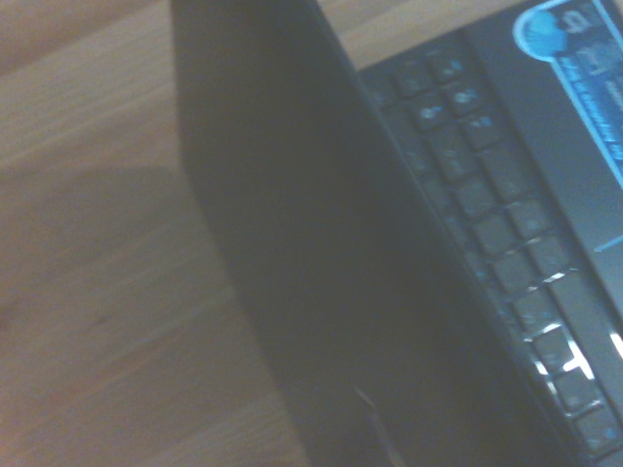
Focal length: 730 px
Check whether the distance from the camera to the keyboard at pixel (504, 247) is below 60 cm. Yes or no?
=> yes
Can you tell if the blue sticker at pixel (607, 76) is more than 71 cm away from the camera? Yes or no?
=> no
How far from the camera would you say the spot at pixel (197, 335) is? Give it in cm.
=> roughly 33.2 cm
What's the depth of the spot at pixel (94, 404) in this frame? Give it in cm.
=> roughly 32.5 cm
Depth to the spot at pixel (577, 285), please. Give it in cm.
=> roughly 33.6 cm
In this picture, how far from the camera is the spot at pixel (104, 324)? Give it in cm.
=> roughly 33.3 cm
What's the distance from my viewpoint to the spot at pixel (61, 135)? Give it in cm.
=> roughly 35.2 cm
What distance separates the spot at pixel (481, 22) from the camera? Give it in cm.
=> roughly 36.3 cm
